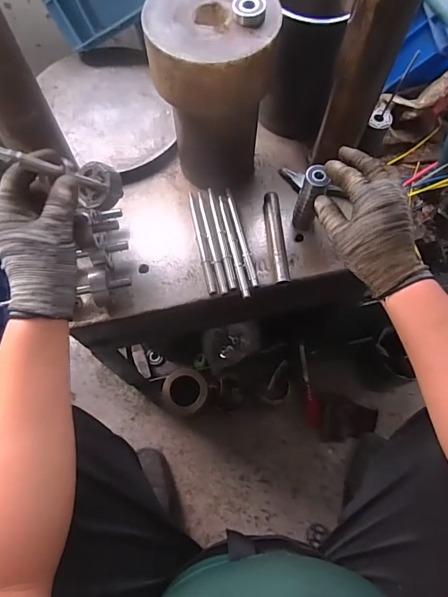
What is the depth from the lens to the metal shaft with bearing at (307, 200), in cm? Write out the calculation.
Edges: (322, 165), (296, 230)
Physical size across the line of sight: about 9.4 cm
Apparent size = sqrt((322 - 296)^2 + (230 - 165)^2) = 70 px
Focal length: about 400 px
Depth = focal length * physical size / apparent size = 400 * 9.4 / 70 = 53.7 cm
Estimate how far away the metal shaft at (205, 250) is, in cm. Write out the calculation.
Edges: (190, 192), (214, 295)
Physical size across the line of sight: about 14.7 cm
Apparent size = sqrt((214 - 190)^2 + (295 - 192)^2) = 106 px
Depth = focal length * physical size / apparent size = 400 * 14.7 / 106 = 55.5 cm
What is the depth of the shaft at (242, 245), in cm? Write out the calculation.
Edges: (227, 190), (256, 287)
Physical size across the line of sight: about 14.3 cm
Apparent size = sqrt((256 - 227)^2 + (287 - 190)^2) = 101 px
Depth = focal length * physical size / apparent size = 400 * 14.3 / 101 = 56.6 cm
